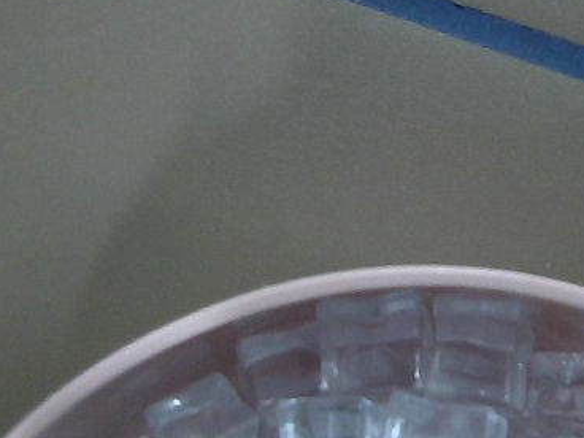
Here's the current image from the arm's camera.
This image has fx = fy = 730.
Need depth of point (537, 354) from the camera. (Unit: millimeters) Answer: Roughly 167 mm from the viewpoint.
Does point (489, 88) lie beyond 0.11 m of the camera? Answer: Yes.
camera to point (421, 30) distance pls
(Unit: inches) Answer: It's 8.5 in away.
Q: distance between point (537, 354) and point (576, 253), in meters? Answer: It's about 0.063 m.
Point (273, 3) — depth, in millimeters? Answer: Estimated at 219 mm.
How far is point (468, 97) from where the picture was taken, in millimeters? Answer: Estimated at 217 mm.
